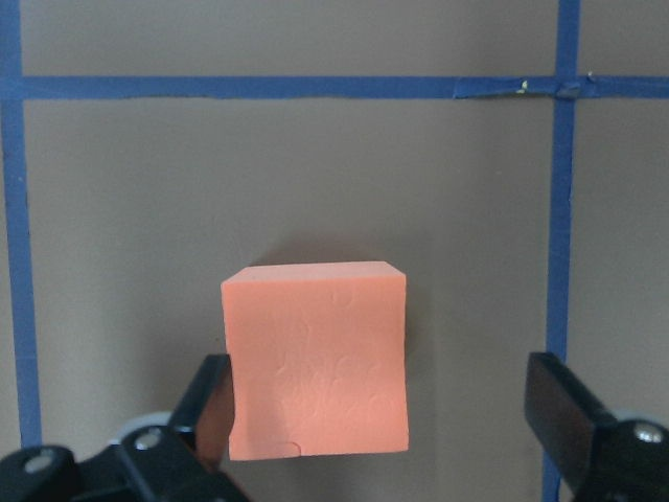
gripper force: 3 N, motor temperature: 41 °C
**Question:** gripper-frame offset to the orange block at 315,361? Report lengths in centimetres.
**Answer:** left 2.1 centimeters, up 0.2 centimeters, forward 0.1 centimeters

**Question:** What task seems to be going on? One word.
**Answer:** Grasping

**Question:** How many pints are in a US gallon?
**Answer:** 8 pints

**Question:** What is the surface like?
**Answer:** It is a plain grey-brown surface marked with strips of blue tape.

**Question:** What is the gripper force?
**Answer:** 3 N

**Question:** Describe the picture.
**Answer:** An orange block sits between two dark gripper fingers on a grey-brown surface marked with blue tape lines.

